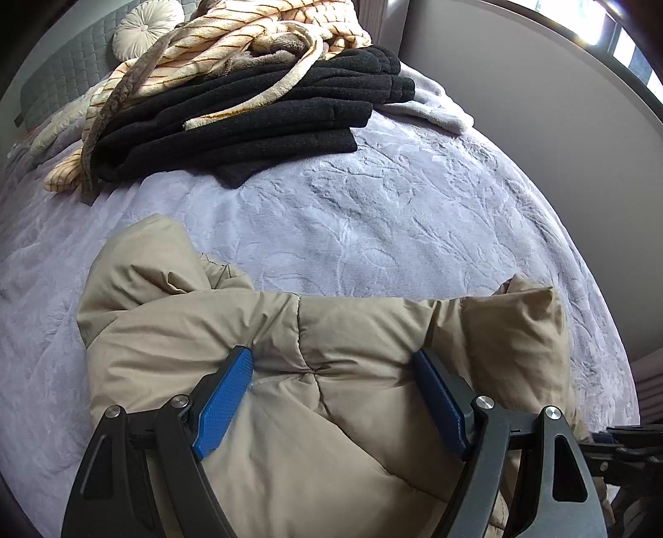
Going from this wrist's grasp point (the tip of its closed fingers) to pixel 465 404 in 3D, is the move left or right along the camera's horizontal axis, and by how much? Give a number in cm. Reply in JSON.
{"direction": "right", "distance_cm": 4.7}

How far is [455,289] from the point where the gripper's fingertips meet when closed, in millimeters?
128

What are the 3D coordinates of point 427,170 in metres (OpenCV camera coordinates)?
(0.113, -0.133, 0.270)

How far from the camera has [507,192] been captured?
26.3cm

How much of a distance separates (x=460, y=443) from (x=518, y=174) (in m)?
0.372

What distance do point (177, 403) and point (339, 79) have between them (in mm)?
374

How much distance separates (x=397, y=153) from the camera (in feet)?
0.922

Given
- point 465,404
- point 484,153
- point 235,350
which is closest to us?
point 465,404

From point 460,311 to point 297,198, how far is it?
0.612 ft

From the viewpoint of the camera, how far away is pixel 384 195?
0.249 m

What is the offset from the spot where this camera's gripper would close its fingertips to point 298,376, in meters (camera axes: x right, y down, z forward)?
(-0.017, 0.015, -0.004)

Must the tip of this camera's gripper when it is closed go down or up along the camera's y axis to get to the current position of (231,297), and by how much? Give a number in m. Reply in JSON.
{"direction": "up", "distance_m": 0.026}

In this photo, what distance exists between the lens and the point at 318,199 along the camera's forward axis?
24.5 cm

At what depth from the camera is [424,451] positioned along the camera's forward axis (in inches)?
3.64

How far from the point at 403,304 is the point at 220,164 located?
244 millimetres

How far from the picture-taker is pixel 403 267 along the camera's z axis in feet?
0.666

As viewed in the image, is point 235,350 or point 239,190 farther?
point 239,190

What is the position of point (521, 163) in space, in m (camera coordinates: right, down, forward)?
(0.649, -0.405, 0.628)

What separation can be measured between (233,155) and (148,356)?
0.228 m

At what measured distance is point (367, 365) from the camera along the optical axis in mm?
118

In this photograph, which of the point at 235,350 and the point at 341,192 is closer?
the point at 235,350

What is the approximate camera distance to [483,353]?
0.106 meters

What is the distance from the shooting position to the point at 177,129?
22.2cm

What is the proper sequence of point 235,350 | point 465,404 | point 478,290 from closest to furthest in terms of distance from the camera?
point 465,404
point 235,350
point 478,290

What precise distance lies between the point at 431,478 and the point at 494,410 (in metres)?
0.053

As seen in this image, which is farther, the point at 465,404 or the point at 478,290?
the point at 478,290

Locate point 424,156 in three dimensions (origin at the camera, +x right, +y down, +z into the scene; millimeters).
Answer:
(117, -160, 282)
